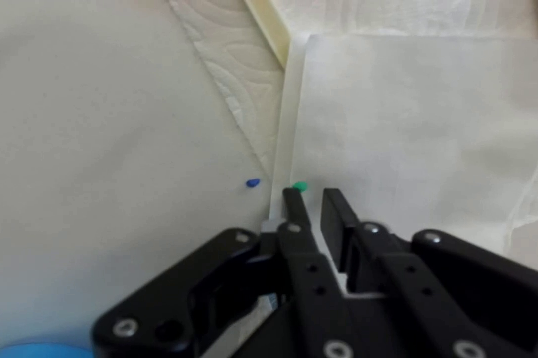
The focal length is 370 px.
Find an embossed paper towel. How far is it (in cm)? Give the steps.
Location: (216, 20)
Opposite edges: (219, 88), (274, 57)
Apparent span = sqrt((274 - 219)^2 + (88 - 57)^2) = 63 px
Physical span: about 2.7 cm
Distance from the camera = focal length * physical span / apparent span = 370 * 2.7 / 63 = 15.9 cm
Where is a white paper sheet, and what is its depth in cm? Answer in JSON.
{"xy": [427, 133], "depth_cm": 17.6}
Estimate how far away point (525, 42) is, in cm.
15.7
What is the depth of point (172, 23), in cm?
15.1
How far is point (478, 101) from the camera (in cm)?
16.9
